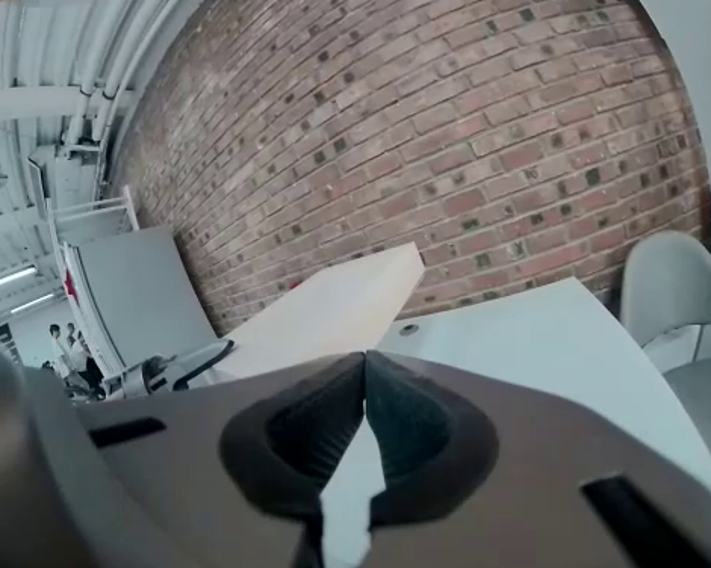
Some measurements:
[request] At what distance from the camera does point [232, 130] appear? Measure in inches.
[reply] 28.4 inches
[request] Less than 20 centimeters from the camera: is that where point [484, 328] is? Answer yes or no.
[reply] no
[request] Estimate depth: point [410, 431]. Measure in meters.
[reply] 0.082 meters
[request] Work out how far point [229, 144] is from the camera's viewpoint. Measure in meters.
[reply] 0.752 meters
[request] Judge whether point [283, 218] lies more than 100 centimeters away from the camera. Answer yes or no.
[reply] no
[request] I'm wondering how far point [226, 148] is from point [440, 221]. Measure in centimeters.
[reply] 88.0 centimeters
